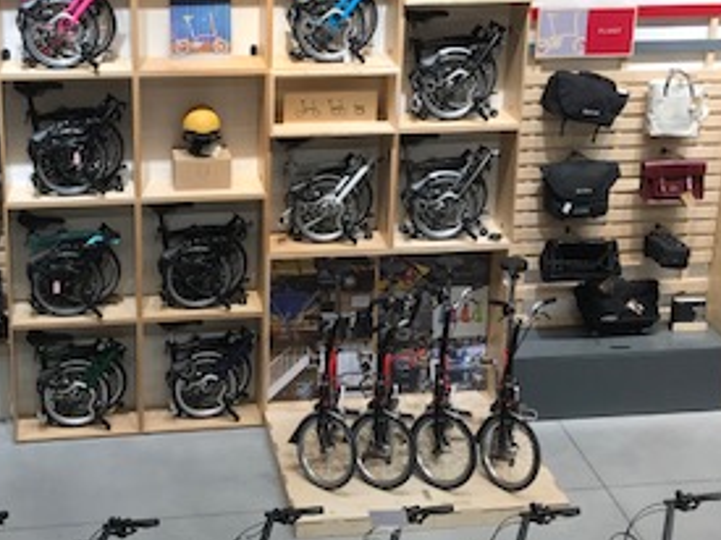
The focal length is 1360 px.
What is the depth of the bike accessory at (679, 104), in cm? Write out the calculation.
Edge pixels: (675, 68), (675, 139)
Real size ≈ 42.0 cm
Size in the image = 139 − 68 = 71 px
Depth = focal length × real size ÷ size in the image = 1360 × 42.0 ÷ 71 = 804.5 cm
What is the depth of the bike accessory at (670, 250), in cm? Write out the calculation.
Edge pixels: (644, 234), (689, 264)
Real size ≈ 31.6 cm
Size in the image = √((689 − 644)² + (264 − 234)²) = 54 px
Depth = focal length × real size ÷ size in the image = 1360 × 31.6 ÷ 54 = 795.9 cm
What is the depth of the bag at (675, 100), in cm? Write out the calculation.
Edge pixels: (675, 68), (675, 139)
Real size ≈ 42.0 cm
Size in the image = 139 − 68 = 71 px
Depth = focal length × real size ÷ size in the image = 1360 × 42.0 ÷ 71 = 804.5 cm
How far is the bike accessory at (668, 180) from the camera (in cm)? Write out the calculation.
Edge pixels: (639, 180), (705, 180)
Real size ≈ 40.4 cm
Size in the image = 705 − 639 = 66 px
Depth = focal length × real size ÷ size in the image = 1360 × 40.4 ÷ 66 = 832.5 cm
